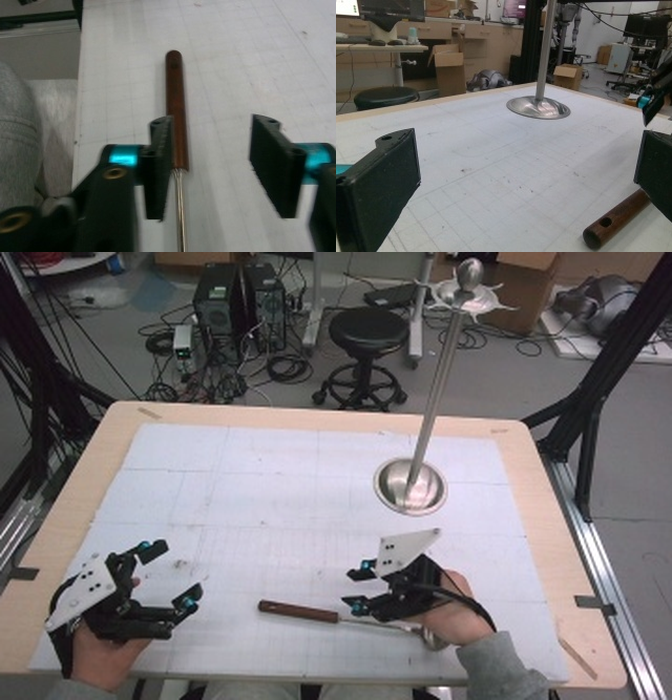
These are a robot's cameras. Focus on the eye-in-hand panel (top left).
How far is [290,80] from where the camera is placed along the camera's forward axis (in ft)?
0.718

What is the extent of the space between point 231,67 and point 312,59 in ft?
0.296

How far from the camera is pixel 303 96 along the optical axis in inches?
8.19

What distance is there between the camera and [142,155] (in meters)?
0.077

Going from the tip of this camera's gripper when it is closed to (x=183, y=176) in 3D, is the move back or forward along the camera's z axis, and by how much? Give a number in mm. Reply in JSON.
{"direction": "forward", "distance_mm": 66}

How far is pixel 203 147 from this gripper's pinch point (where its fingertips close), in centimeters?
7.9

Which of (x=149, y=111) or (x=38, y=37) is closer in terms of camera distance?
(x=149, y=111)

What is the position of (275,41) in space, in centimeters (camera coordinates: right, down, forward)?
(12.3, -9.7, 25.0)

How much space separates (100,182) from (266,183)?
0.207 ft

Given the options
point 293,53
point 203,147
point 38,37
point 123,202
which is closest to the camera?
point 123,202

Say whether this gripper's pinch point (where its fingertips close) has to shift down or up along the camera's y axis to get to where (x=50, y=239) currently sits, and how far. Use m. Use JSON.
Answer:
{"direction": "down", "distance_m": 0.021}

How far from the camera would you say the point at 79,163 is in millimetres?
190

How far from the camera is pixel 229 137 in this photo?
0.628 ft

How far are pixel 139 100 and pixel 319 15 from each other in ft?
0.832

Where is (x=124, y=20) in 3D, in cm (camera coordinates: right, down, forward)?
(-5.3, -13.0, 28.6)

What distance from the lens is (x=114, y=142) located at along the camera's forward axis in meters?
0.198

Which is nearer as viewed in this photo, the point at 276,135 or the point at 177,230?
the point at 276,135

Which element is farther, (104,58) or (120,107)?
(104,58)

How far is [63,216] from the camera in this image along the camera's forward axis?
6.4 cm

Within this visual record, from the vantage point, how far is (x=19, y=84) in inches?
10.08

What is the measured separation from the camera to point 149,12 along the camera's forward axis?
29.2cm

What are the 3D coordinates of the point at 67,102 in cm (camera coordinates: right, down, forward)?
(-12.5, -3.0, 29.8)

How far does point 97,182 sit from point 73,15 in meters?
1.496

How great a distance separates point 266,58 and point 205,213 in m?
0.175

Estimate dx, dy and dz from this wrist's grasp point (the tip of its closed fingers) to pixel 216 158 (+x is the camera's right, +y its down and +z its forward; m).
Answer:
(0.021, 0.020, 0.071)

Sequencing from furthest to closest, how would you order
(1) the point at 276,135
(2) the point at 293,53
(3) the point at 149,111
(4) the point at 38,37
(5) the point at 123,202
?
1. (4) the point at 38,37
2. (2) the point at 293,53
3. (3) the point at 149,111
4. (1) the point at 276,135
5. (5) the point at 123,202

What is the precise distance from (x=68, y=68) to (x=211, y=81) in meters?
1.028
